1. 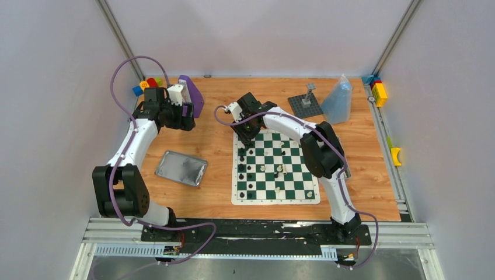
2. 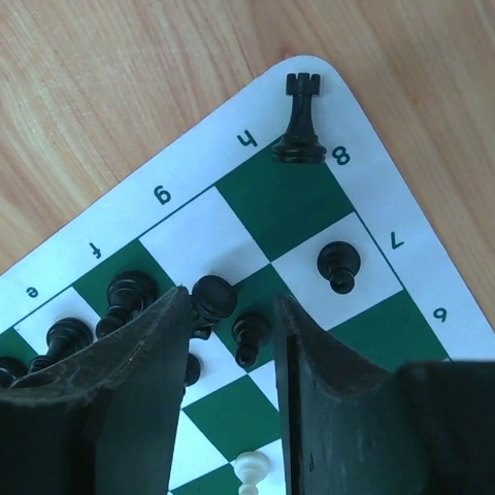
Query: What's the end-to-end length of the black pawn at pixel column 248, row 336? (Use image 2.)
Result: 2.1 cm.
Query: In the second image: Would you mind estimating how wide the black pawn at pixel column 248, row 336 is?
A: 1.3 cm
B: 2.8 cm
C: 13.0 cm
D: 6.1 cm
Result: A: 1.3 cm
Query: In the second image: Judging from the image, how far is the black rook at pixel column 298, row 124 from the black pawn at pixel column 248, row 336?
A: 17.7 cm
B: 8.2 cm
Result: B: 8.2 cm
